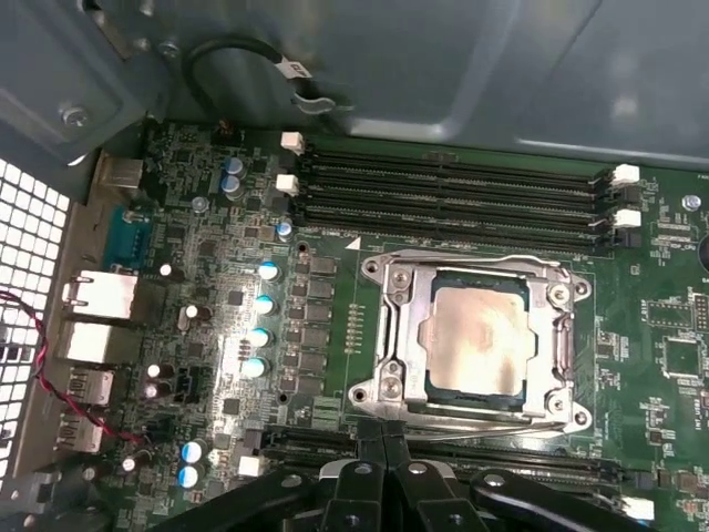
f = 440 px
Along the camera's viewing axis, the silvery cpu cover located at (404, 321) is 18.7 cm out.
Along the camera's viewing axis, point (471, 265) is 19.5 cm out.
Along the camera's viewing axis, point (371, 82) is 17.8 cm out.
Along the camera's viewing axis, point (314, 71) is 17.3 cm out.
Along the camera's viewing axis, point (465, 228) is 19.9 cm out.
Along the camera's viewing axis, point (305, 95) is 18.7 cm out.
